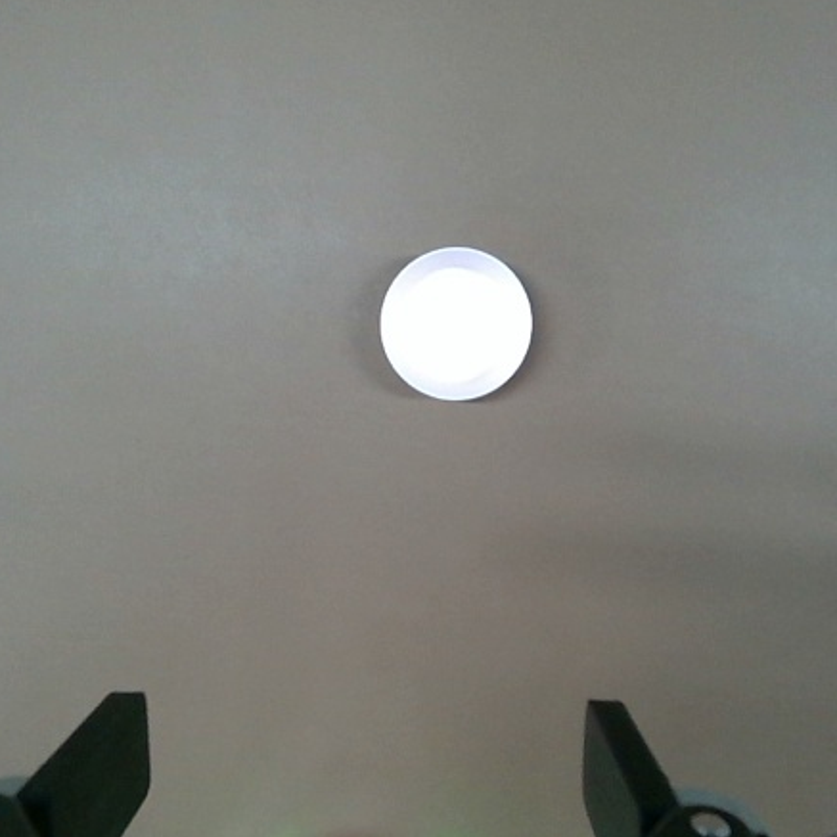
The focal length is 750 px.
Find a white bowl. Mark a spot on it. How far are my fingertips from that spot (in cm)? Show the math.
Where the fingertips would meet: pixel (367, 742), depth ≈ 16.4 cm
White bowl: pixel (456, 311), depth ≈ 62.4 cm
Ahead = object depth - fingertip depth = 62.4 - 16.4 = 46.0 cm
Right of the fingertips ≈ 4.6 cm
Down from the fingertips ≈ -18.9 cm
Straight-line distance = √(ahead² + right² + down²) = √(46.0² + 4.6² + (-18.9)²) = 49.9 cm
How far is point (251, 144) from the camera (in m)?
0.613
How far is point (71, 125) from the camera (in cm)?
61.7
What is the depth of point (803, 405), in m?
0.628
